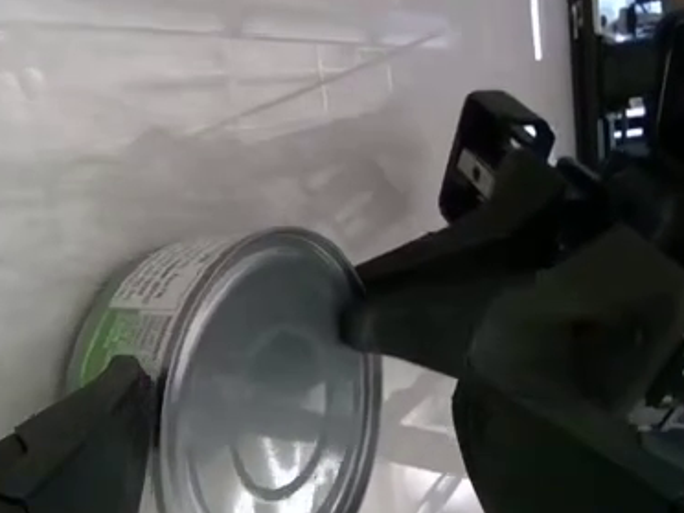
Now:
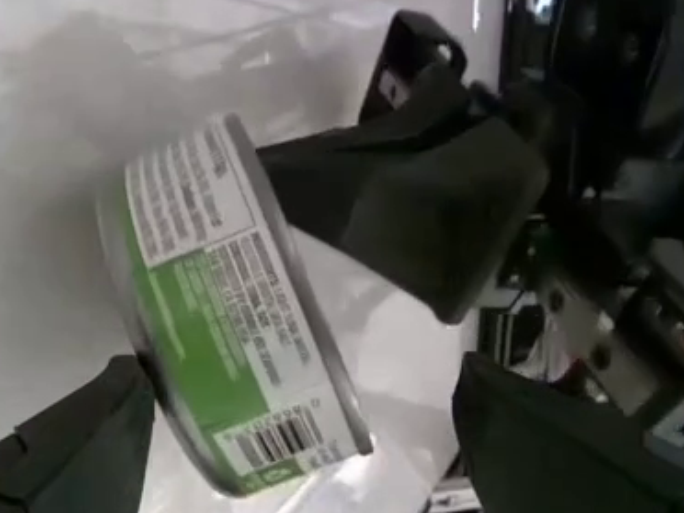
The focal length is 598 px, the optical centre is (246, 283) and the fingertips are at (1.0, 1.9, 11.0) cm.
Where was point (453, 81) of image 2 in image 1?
[541, 163]
